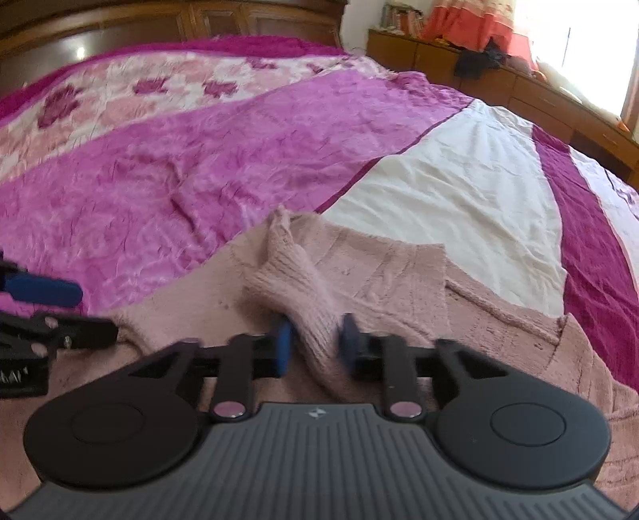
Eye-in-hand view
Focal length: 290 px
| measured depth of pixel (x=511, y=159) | 548 millimetres |
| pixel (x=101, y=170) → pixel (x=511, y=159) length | 779 millimetres |
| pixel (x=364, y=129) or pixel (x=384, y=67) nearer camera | Pixel (x=364, y=129) |
